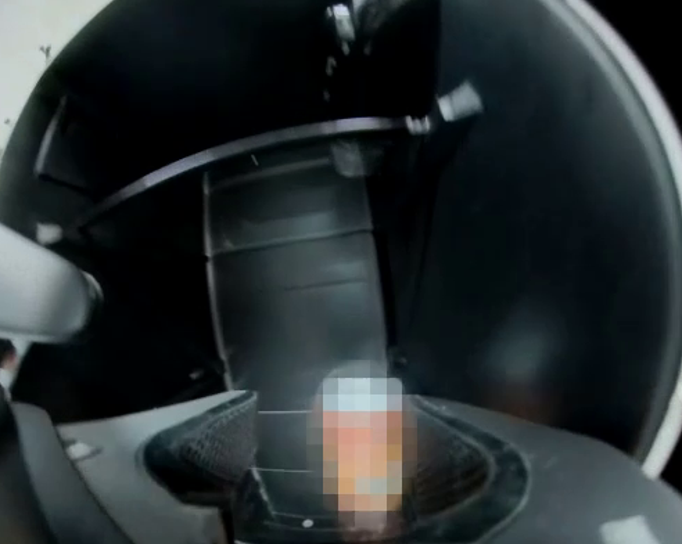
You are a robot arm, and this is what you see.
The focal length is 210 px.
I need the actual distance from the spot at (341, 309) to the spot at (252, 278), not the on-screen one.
Just about 15.7 centimetres.
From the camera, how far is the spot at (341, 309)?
The camera is 32.5 centimetres from the spot at (341, 309).
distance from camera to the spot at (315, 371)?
The camera is 31.8 centimetres from the spot at (315, 371).
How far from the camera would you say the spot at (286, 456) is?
Depth: 29.9 centimetres.
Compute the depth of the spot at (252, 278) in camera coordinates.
That's 33.5 centimetres.
